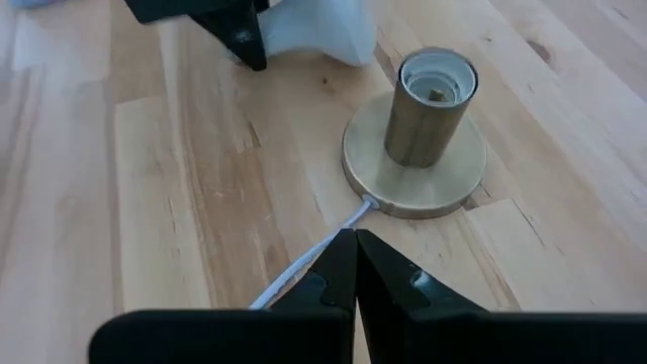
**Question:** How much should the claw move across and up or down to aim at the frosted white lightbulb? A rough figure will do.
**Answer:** Left by 9 mm / up by 80 mm.

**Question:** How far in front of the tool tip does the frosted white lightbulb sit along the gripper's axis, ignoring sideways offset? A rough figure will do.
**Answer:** 164 mm.

